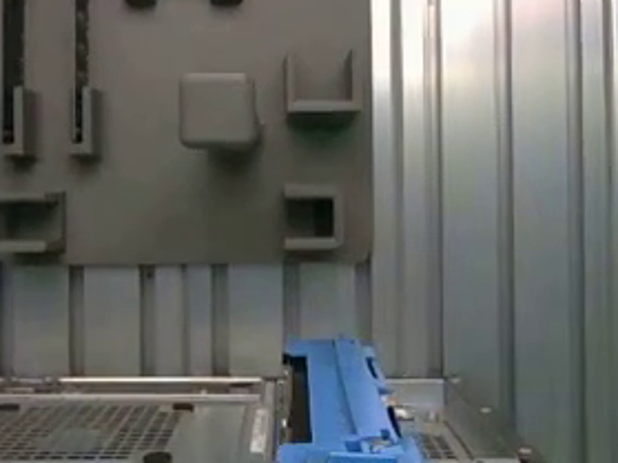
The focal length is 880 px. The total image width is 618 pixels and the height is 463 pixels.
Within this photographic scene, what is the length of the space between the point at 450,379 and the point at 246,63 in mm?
205

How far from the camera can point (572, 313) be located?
0.49m

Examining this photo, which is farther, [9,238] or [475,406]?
[9,238]

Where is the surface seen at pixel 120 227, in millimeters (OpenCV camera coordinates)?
(-103, -3, 479)

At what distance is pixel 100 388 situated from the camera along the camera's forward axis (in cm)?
45.2

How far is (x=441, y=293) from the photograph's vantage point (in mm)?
493

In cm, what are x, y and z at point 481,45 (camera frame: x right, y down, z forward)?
(9.7, -10.5, 48.9)

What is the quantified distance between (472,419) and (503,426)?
0.02 m

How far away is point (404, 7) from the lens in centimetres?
48.7

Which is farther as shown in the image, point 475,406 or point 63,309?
point 63,309

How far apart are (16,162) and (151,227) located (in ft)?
0.27

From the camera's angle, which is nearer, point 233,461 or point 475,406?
point 233,461

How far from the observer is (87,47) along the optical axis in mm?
472

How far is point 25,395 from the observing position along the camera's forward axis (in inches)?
17.03

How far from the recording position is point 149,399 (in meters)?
0.43

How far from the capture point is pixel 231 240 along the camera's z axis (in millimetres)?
481

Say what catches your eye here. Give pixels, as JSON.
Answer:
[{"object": "grey fixture plate", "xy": [182, 71]}]

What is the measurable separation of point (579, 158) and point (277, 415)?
22.6 cm
